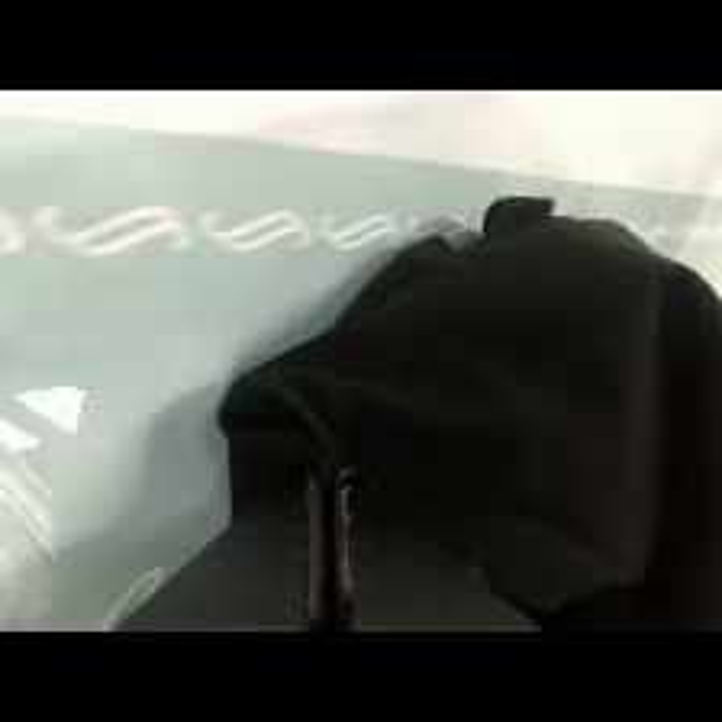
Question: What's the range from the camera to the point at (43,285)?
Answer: 14.2 centimeters

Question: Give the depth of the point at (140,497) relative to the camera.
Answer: 18.8 centimeters

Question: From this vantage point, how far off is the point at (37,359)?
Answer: 14.8 centimeters

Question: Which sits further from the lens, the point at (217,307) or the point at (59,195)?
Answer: the point at (217,307)

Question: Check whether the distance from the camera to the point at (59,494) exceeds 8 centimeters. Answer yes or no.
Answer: yes

